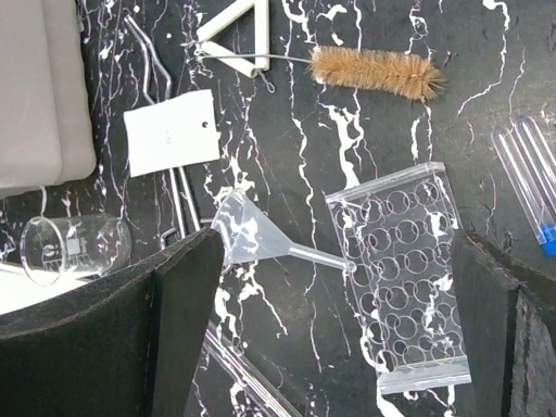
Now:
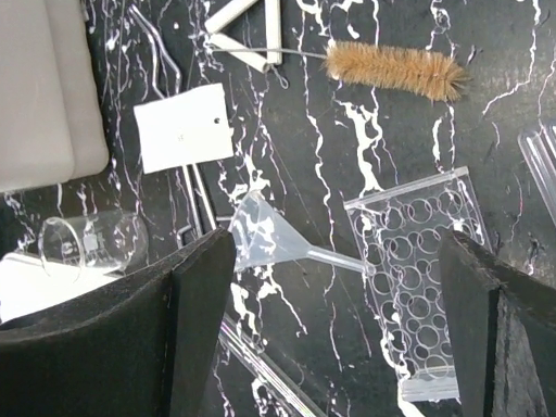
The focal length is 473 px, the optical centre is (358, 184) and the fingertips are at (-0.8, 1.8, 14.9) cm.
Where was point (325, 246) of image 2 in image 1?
[306, 244]
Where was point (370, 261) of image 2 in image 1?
[350, 256]
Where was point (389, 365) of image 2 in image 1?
[368, 364]
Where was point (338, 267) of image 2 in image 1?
[319, 264]
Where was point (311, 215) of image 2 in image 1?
[293, 215]
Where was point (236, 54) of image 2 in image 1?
[225, 61]
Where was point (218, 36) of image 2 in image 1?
[209, 44]
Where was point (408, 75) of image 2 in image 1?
[388, 76]
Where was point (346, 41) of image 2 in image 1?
[331, 46]
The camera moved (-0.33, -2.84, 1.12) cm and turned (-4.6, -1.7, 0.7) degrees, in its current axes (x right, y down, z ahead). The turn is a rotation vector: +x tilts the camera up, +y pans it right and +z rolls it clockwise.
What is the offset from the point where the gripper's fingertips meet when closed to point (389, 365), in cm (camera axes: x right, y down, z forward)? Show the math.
Same point in image 1: (368, 364)
Lens distortion: small
Corrected for the turn = (368, 364) rotated by (4.6, 1.7, -0.7) degrees = (384, 322)
Shift in y = 322 - 365 = -43 px
Pixels from centre = 322 - 184 = 138 px
Depth = (focal length · move down - pixels from centre · move ahead) / shift = (473 · (-2.84) - 138 · 1.12) / (-43) = (-1343.32 - 154.56) / (-43) = -1497.88 / (-43) = 34.8 cm
Right of the camera = (x - centre x) · depth / focal length = (389 - 358) · 34.8 / 473 = 2.3 cm
Down from the camera = (y - centre y) · depth / focal length = (365 - 184) · 34.8 / 473 = 13.3 cm
Offset = (right, down, depth) - fingertips = (2.3, 13.3, 34.8) - (-0.8, 1.8, 14.9) = (3.1, 11.5, 19.9) cm
Is that point where the fingertips would close? no
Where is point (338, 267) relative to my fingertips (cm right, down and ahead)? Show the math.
Same point in image 1: (319, 264)
Lens distortion: small
Corrected for the turn = (319, 264) rotated by (4.6, 1.7, -0.7) degrees = (334, 226)
Shift in y = 226 - 267 = -41 px
Pixels from centre = 226 - 184 = 42 px
Depth = (focal length · move down - pixels from centre · move ahead) / shift = (473 · (-2.84) - 42 · 1.12) / (-41) = (-1343.32 - 47.04) / (-41) = -1390.36 / (-41) = 33.9 cm
Right of the camera = (x - centre x) · depth / focal length = (338 - 358) · 33.9 / 473 = -1.4 cm
Down from the camera = (y - centre y) · depth / focal length = (267 - 184) · 33.9 / 473 = 5.9 cm
Offset = (right, down, depth) - fingertips = (-1.4, 5.9, 33.9) - (-0.8, 1.8, 14.9) = (-0.6, 4.1, 19.0) cm
Is that point where the fingertips would close? no
